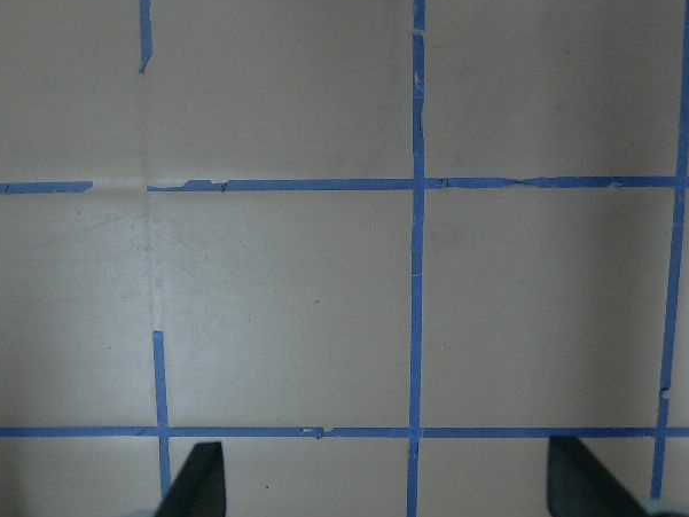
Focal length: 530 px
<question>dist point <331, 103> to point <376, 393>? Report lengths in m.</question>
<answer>About 0.276 m.</answer>
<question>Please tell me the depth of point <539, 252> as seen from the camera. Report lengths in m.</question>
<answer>About 0.496 m.</answer>
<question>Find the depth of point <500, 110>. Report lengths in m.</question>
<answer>About 0.480 m.</answer>
